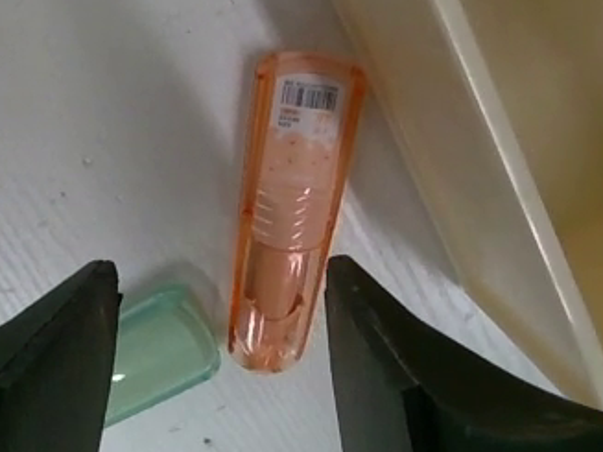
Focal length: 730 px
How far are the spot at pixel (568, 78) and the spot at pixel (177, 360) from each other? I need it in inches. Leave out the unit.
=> 4.9
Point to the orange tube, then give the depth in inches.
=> (290, 214), 7.2 in
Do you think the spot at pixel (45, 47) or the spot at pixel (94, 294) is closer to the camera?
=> spot at pixel (94, 294)
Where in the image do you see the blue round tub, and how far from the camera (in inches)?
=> not found
